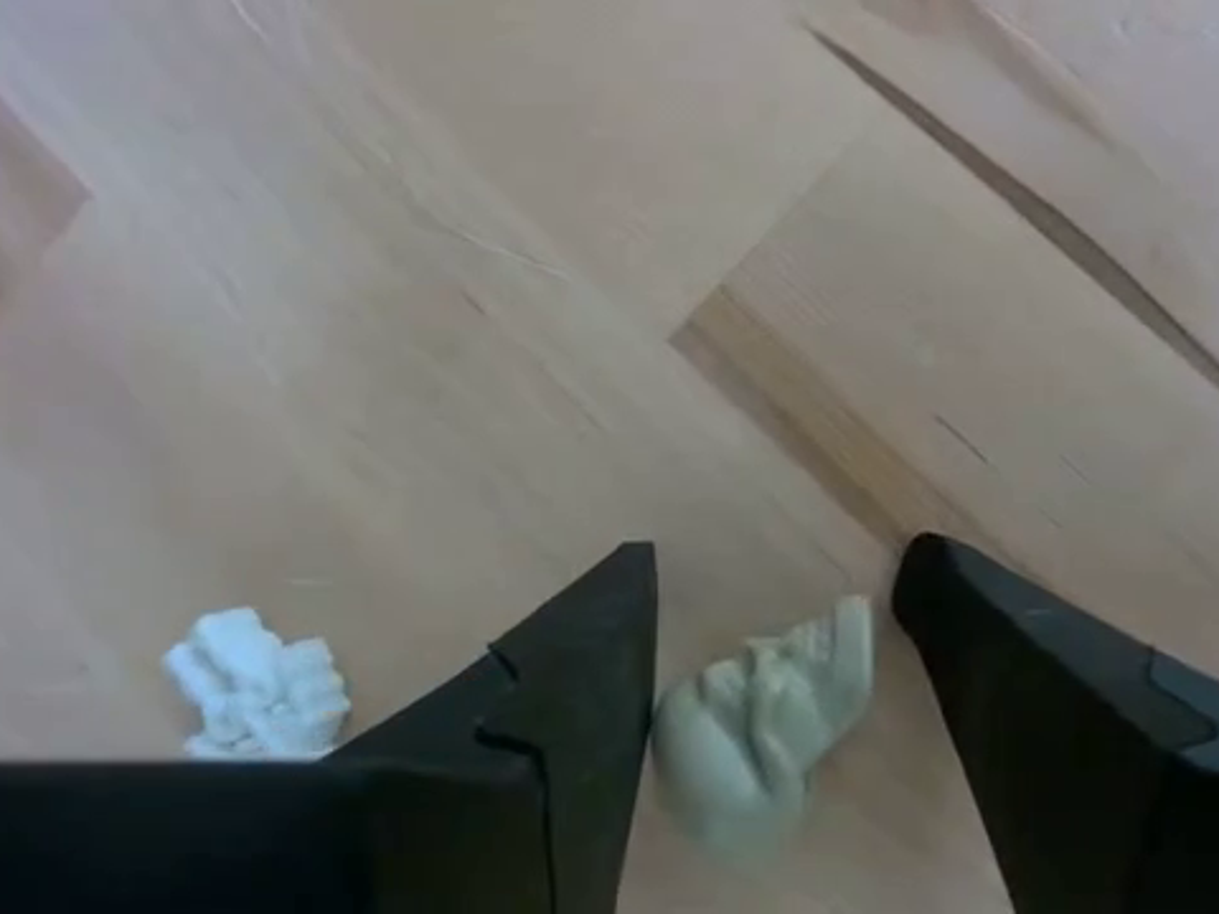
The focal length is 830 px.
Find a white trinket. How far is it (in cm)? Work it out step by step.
Pixel: (257, 686)
Edges: (173, 682), (344, 682)
Span in pixels = 344 - 173 = 171 px
Actual span ≈ 2.1 cm
Distance from the camera = focal length · actual span / span in pixels = 830 · 2.1 / 171 = 10.2 cm
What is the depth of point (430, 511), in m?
0.11
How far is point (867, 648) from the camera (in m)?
0.11
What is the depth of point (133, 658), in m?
0.12
